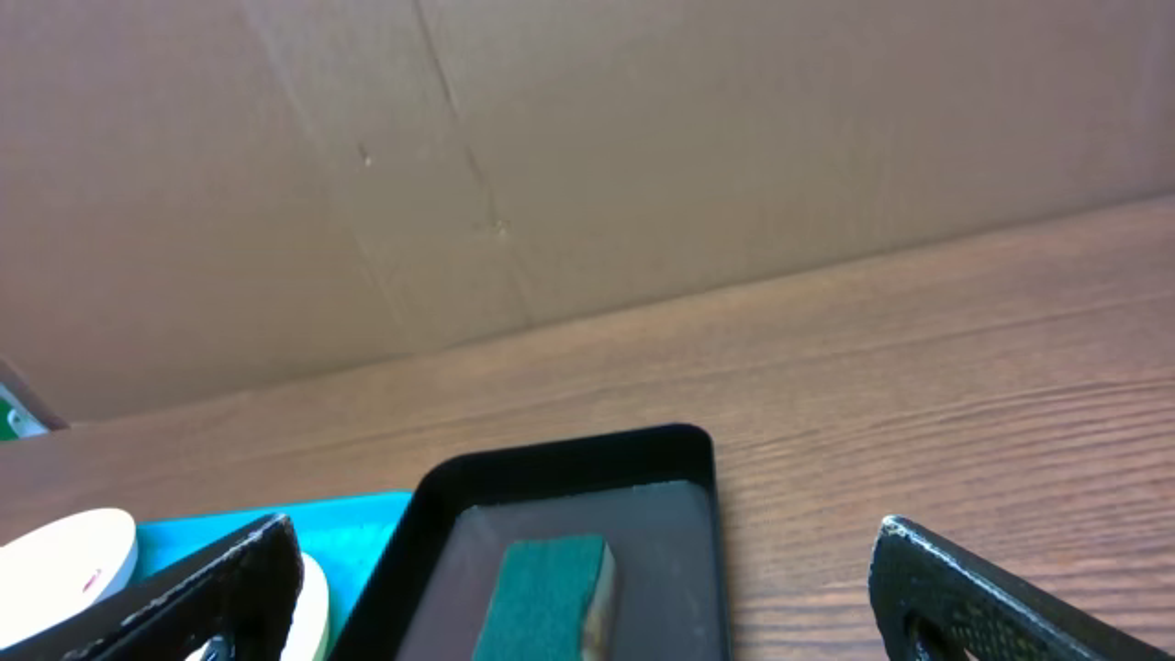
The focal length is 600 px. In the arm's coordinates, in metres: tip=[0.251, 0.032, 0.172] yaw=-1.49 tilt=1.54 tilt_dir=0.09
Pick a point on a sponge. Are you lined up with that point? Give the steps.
Sponge: at (546, 592)
Going straight down, the gripper lands: below the image
Error right in the image ≈ -0.063 m
Error up in the image ≈ 0.130 m
Image right, in the arm's axes = (cos(yaw), sin(yaw)) = (cos(-1.49), sin(-1.49)) = (0.081, -0.997)
Image up, in the arm's axes = (-sin(yaw), cos(yaw)) = (0.997, 0.081)
Move = error right · image right + error up · image up = -0.063 · (0.081, -0.997) + 0.130 · (0.997, 0.081) = (0.125, 0.073) m
Target = tip + move = (0.251, 0.032) + (0.125, 0.073) = (0.376, 0.105) m
Length of the move = √(0.125² + 0.073²) = 0.145 m
Lined up (within 0.02 m)? 0.145 ≥ 0.02, so no
